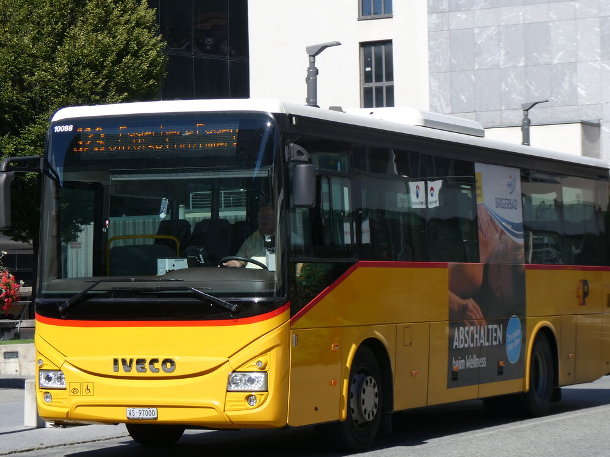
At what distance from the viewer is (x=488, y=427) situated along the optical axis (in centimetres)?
1410

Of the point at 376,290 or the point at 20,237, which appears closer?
the point at 376,290

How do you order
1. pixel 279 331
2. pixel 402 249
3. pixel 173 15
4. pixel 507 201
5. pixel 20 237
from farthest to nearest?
1. pixel 173 15
2. pixel 20 237
3. pixel 507 201
4. pixel 402 249
5. pixel 279 331

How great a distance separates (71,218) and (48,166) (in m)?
0.53

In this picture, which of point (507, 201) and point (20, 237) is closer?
point (507, 201)

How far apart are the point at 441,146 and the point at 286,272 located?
3742 mm

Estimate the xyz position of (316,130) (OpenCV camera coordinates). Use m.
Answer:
(0.11, -0.91, 10.84)

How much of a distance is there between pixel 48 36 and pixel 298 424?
2572 centimetres

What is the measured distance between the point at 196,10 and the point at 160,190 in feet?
143

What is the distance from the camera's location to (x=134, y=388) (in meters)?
10.2

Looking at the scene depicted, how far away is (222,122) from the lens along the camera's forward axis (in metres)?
10.3

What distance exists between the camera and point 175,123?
34.1 ft

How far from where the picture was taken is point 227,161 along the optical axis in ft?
33.3

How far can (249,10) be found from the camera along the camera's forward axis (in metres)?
50.1

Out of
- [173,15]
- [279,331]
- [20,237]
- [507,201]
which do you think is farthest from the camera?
[173,15]

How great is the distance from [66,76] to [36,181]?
3666 millimetres

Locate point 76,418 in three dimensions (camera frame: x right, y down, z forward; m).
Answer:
(-2.04, 1.70, 10.37)

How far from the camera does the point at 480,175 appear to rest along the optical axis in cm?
1395

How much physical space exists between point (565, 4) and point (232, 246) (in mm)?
35940

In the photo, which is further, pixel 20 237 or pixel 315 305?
pixel 20 237

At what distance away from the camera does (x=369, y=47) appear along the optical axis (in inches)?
1867

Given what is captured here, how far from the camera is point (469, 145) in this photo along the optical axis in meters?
13.7

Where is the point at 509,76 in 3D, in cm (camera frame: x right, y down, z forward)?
(773, -573, 4412)
